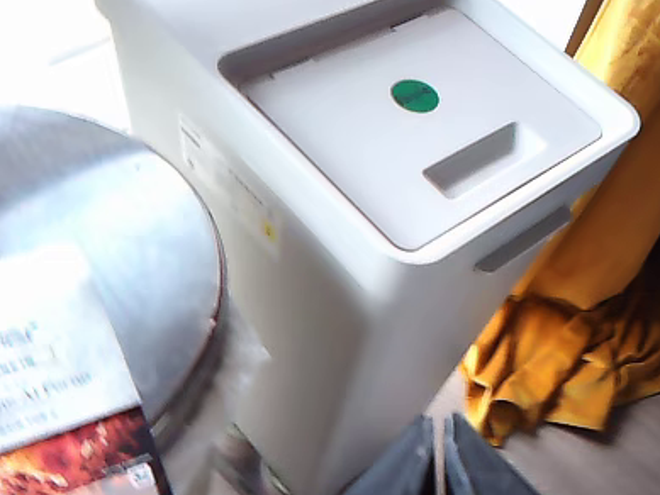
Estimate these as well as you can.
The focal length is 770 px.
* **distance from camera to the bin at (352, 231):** 459 mm
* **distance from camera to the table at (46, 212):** 458 mm
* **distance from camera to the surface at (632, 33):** 790 mm
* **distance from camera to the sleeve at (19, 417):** 348 mm
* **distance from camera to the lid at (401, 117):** 541 mm
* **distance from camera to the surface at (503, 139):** 546 mm
